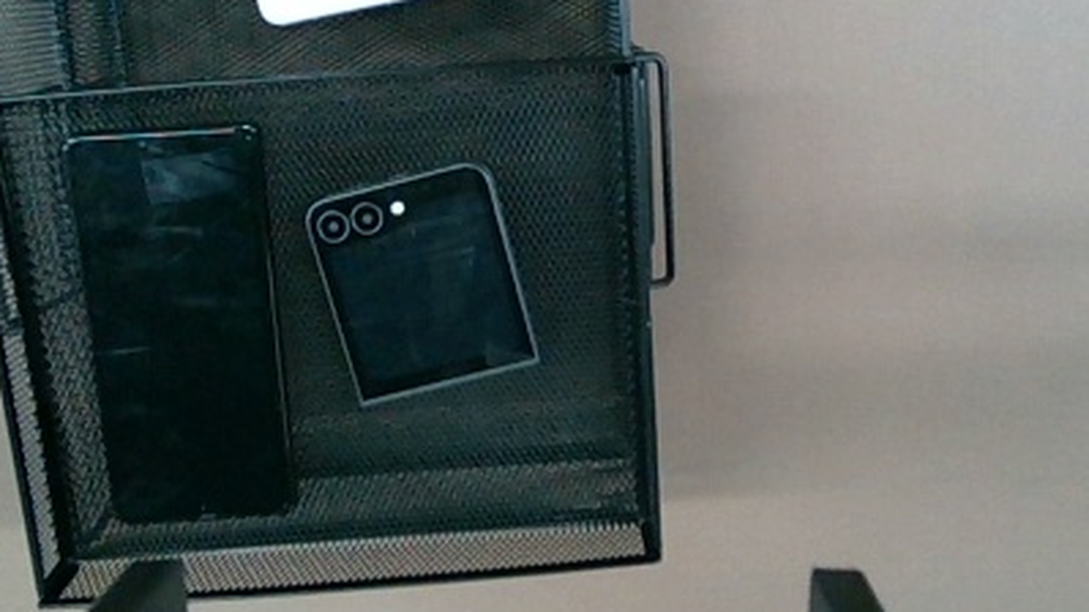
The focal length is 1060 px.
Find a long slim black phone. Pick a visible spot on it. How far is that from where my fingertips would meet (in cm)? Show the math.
Where the fingertips would meet: pixel (507, 594), depth ≈ 16.4 cm
Long slim black phone: pixel (167, 203), depth ≈ 39.6 cm
Forward = object depth - fingertip depth = 39.6 - 16.4 = 23.2 cm
Right of the fingertips ≈ -14.3 cm
Down from the fingertips ≈ -6.2 cm
Distance = √(forward² + right² + down²) = √(23.2² + (-14.3)² + (-6.2)²) = 27.9 cm
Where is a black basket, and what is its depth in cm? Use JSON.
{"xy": [511, 471], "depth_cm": 50.3}
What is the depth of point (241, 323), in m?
0.408
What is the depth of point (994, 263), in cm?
55.7
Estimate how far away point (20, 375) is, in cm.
40.8
